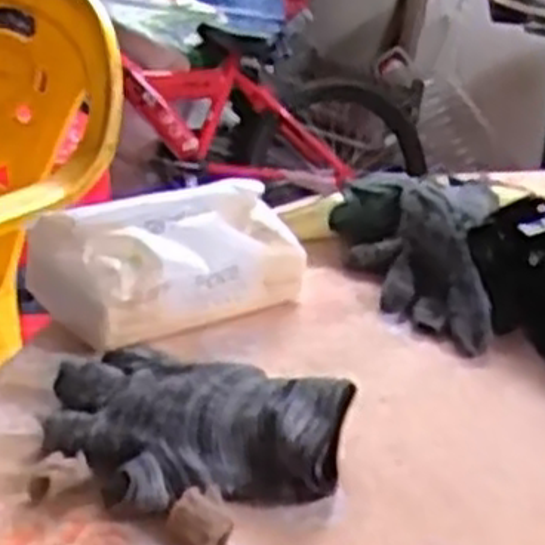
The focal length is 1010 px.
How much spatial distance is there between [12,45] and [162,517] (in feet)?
3.364

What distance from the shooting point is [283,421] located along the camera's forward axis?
0.465m

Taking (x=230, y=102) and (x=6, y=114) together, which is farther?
(x=230, y=102)

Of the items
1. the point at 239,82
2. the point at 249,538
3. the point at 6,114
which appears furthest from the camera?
the point at 239,82

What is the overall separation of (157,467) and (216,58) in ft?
6.392

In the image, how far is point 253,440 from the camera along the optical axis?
0.463 m

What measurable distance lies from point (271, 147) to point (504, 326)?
1863mm

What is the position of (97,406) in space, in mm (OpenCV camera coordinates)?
(-81, 62, 480)

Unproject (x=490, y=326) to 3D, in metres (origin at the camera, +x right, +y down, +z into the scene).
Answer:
(0.135, 0.033, 0.618)

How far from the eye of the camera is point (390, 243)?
680 millimetres

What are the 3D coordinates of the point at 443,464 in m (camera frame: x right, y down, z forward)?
(0.085, 0.096, 0.504)

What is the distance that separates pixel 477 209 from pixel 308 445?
281 mm

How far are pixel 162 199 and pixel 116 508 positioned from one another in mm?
212

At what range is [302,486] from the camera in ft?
1.521

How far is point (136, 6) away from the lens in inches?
86.24

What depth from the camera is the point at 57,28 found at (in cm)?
130.9

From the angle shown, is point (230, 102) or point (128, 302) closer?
point (128, 302)

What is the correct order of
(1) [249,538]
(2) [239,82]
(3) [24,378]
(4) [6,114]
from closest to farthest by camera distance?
(1) [249,538], (3) [24,378], (4) [6,114], (2) [239,82]

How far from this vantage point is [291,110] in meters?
2.437

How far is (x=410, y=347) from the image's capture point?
0.595 metres

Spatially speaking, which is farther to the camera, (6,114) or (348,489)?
(6,114)

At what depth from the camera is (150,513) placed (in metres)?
0.436

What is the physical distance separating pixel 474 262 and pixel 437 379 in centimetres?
11.5
